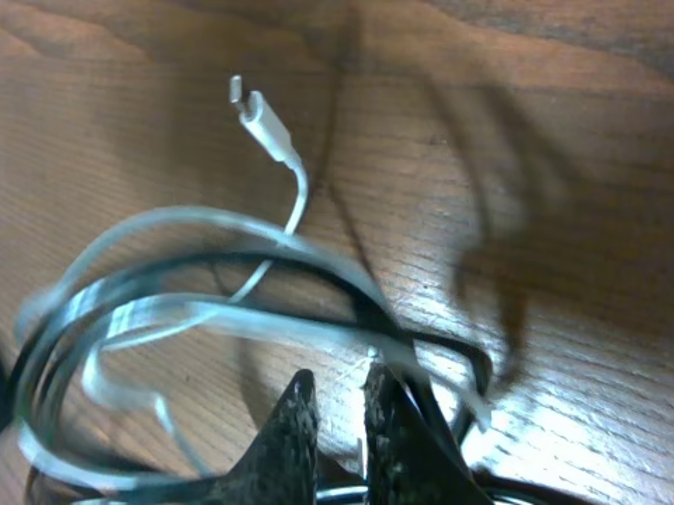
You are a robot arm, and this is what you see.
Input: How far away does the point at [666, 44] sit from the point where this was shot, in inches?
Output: Roughly 3.8in from the viewpoint.
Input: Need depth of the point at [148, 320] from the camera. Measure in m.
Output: Somewhere near 0.195m.
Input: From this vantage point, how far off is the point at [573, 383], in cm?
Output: I'd say 11.1cm.
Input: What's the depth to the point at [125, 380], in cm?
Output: I'd estimate 20.9cm.
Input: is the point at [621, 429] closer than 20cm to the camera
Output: Yes
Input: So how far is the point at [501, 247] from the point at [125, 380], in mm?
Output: It comes to 178mm.
